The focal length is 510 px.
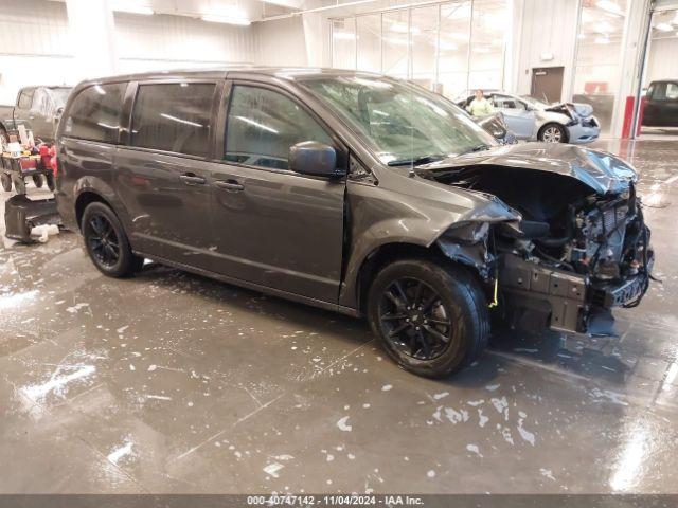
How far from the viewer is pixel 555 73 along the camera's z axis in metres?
16.5

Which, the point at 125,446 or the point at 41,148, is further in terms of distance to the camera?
the point at 41,148

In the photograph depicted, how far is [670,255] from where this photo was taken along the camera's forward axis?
475cm

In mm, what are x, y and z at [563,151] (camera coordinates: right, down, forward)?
(1292, -589, 2941)

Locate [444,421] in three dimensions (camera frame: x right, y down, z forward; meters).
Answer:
(0.52, 0.82, 2.50)

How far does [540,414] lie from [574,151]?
1.49m

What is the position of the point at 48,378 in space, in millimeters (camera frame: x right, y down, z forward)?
(-1698, 727, 2980)

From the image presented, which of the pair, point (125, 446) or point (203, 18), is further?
point (203, 18)

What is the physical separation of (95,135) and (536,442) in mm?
3943

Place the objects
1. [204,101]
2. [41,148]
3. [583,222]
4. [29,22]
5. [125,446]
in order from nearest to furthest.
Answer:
1. [125,446]
2. [583,222]
3. [204,101]
4. [41,148]
5. [29,22]

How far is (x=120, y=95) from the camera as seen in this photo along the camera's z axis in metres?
4.03

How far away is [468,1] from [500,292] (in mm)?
17523

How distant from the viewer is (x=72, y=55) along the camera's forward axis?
747 inches

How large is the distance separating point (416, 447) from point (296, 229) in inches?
55.8

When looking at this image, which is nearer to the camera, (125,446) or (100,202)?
(125,446)

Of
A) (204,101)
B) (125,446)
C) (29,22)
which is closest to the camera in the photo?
(125,446)

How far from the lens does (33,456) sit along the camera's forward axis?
92.0 inches

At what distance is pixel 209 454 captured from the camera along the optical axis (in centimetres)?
231

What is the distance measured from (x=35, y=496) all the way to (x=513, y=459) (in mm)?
2022

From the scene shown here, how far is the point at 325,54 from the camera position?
2159cm

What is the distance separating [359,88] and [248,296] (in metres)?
1.80

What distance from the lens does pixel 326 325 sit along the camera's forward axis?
139 inches

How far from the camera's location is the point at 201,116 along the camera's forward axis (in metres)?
3.48
